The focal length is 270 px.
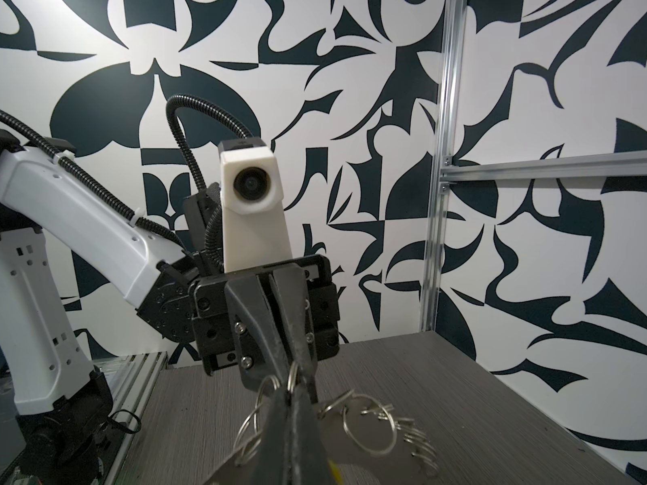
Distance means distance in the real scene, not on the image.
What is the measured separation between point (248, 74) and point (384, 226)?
0.49m

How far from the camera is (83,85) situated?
0.51 meters

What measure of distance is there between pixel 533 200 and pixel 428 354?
37.6cm

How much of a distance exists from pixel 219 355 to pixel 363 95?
67.5 centimetres

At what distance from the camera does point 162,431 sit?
16.93 inches

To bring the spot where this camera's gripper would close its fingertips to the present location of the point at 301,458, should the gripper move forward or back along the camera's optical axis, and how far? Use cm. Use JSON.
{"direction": "back", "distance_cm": 3.0}

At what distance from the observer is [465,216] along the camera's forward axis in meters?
0.72

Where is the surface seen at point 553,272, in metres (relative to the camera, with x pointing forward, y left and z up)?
(0.549, -0.412, -0.051)

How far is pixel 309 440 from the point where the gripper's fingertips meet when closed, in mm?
28

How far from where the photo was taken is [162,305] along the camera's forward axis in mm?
245

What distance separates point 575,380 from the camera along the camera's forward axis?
1.713 feet

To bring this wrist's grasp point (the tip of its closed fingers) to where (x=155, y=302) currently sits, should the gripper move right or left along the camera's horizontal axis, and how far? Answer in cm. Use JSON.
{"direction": "left", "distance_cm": 15.2}

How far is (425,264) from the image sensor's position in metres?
0.83

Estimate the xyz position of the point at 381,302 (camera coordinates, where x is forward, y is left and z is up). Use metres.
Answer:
(0.807, -0.160, -0.163)

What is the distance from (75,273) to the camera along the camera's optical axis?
55.6 centimetres

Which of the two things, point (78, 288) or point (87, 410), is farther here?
point (78, 288)

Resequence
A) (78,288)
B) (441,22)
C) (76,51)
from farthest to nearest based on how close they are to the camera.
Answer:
(441,22)
(78,288)
(76,51)

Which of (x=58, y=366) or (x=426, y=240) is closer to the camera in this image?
(x=58, y=366)

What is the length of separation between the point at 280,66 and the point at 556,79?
51.9cm

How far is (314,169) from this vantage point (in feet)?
2.24

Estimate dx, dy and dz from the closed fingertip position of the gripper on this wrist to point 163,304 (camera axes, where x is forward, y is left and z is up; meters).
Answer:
(0.152, 0.142, -0.005)

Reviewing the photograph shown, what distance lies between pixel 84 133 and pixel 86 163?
0.190 ft

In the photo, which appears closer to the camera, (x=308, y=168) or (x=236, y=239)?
(x=236, y=239)

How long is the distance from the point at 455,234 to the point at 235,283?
715mm

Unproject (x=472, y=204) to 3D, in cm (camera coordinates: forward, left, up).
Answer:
(70.6, -35.2, 8.5)

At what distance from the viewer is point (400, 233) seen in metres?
0.79

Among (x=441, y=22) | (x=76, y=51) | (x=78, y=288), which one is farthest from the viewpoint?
(x=441, y=22)
